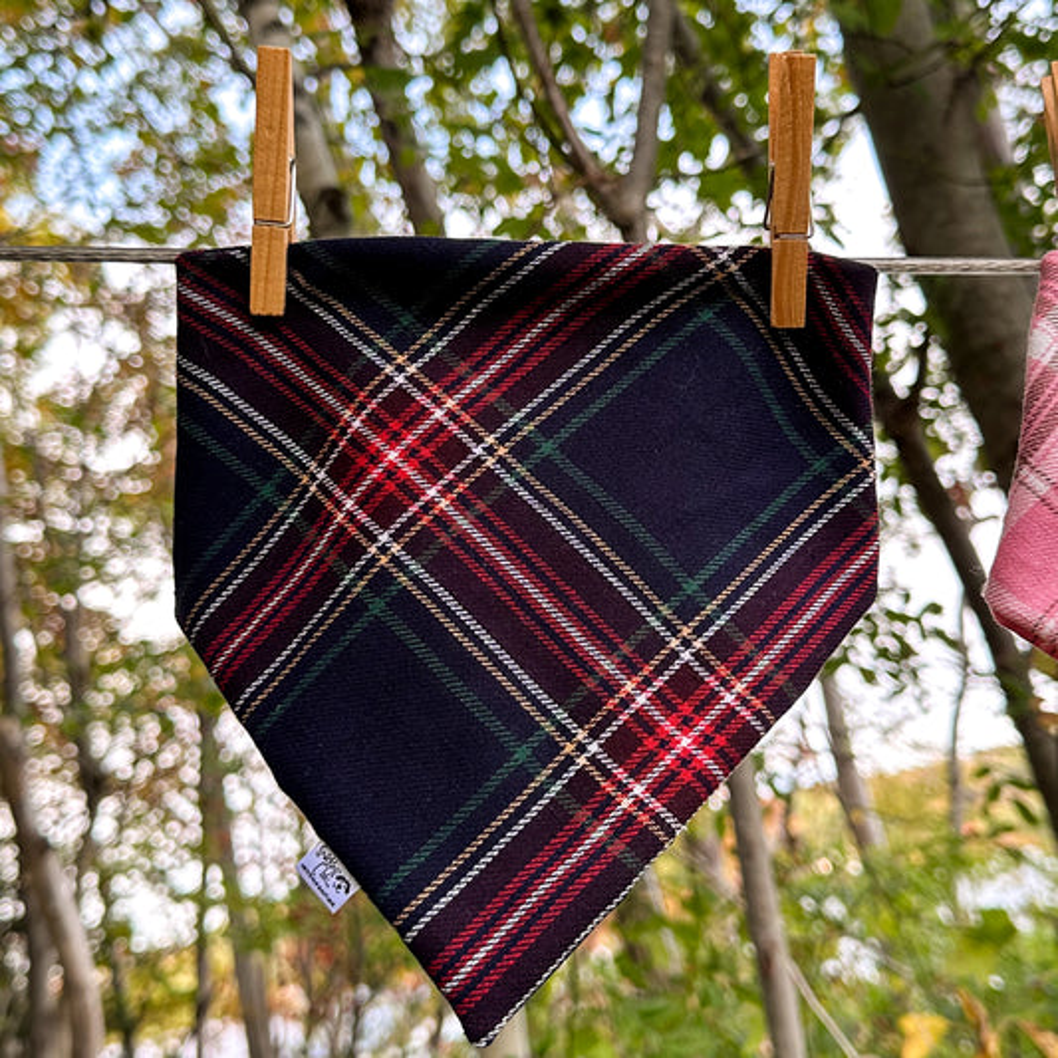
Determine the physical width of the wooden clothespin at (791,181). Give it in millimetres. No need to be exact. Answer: 11
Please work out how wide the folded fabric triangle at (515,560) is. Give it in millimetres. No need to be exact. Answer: 195
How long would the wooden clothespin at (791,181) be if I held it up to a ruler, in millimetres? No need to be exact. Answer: 74
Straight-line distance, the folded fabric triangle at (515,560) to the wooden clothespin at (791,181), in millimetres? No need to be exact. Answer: 127
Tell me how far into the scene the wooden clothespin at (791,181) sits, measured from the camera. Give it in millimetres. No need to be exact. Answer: 411
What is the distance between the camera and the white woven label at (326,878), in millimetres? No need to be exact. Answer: 414
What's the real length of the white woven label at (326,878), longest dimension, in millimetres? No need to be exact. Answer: 17
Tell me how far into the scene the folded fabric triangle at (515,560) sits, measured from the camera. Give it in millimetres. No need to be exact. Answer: 410
